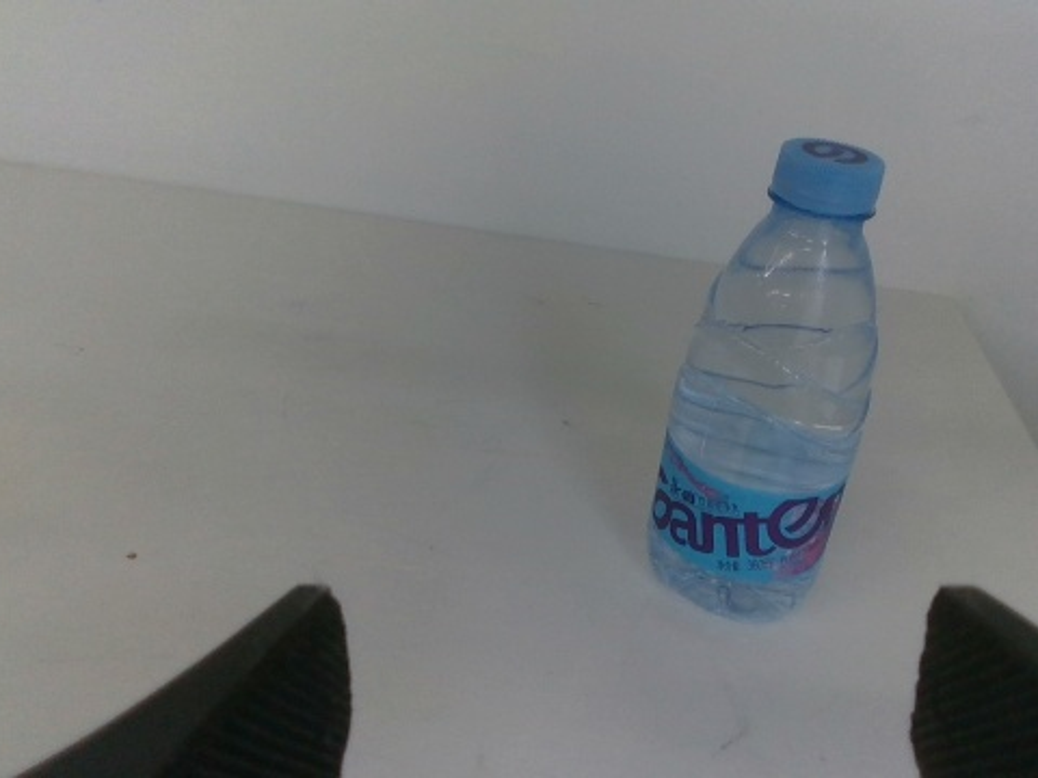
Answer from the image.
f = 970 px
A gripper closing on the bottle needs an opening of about 5.9 centimetres.
